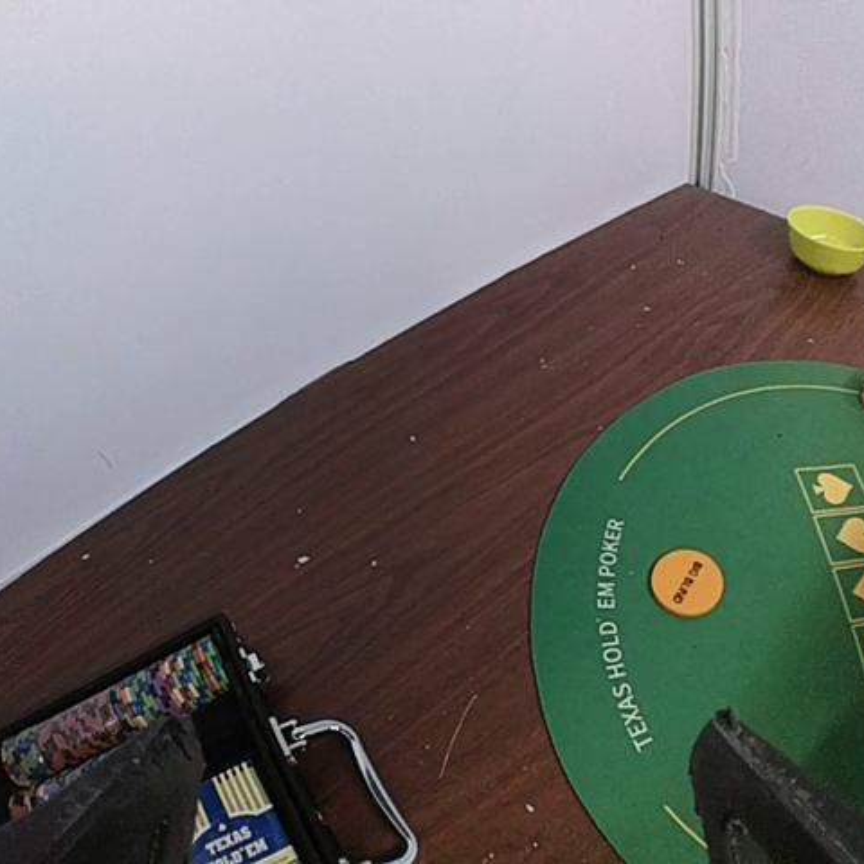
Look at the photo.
Query: From the camera's spot, on which side of the orange button at pixel (688,585) should I tell someone to look for the metal handle, left or right?
Result: left
Query: If I slice the image with a vertical cut through the gripper, which piece, left or right, would not contain the metal handle?
Result: right
Query: If you rotated this photo by 180 degrees, would the orange button at pixel (688,585) be the lower of the two, compared with the metal handle?
Result: yes
